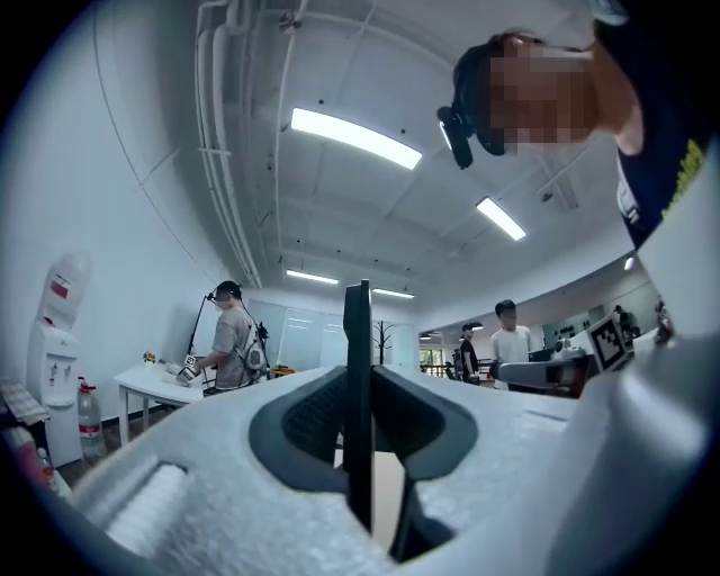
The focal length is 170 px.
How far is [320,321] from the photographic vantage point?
15.136 ft

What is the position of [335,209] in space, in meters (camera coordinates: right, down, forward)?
(-0.434, -1.388, 2.966)

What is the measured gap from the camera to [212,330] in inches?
90.34

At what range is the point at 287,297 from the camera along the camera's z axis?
452.8 cm

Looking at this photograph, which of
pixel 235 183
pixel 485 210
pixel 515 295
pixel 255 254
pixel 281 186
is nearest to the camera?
pixel 485 210

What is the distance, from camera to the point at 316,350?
425.3cm

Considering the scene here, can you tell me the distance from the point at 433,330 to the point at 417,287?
154.6cm

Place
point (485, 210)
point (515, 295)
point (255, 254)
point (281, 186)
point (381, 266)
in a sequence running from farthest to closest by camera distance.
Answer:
1. point (381, 266)
2. point (255, 254)
3. point (515, 295)
4. point (281, 186)
5. point (485, 210)

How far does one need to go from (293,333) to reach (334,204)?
10.825 ft

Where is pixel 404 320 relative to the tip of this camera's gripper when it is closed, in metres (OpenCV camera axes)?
(1.523, 1.139, 5.515)

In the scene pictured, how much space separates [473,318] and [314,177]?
192.12 inches

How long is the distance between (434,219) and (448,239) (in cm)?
75.2

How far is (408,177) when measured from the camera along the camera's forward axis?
92.43 inches

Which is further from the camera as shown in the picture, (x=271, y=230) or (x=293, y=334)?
(x=293, y=334)

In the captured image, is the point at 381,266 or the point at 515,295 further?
the point at 381,266

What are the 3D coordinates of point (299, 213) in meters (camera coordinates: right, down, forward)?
(-1.196, -1.448, 3.172)

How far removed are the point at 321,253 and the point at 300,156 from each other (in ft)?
7.80

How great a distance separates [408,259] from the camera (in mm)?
4528

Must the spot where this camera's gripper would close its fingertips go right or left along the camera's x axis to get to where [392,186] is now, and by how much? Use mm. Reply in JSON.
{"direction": "right", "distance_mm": 535}

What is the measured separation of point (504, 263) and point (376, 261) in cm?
334.7

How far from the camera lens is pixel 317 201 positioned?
287.2 centimetres

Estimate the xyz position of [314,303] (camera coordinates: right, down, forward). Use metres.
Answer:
(-1.285, 0.518, 4.757)

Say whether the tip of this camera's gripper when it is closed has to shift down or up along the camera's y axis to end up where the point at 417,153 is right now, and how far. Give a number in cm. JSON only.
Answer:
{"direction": "up", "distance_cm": 123.3}

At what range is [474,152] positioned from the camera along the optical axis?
5.864 ft

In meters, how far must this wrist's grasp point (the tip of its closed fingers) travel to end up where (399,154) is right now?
1.74

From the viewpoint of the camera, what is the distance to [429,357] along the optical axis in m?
5.18

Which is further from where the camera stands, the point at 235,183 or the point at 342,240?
the point at 342,240
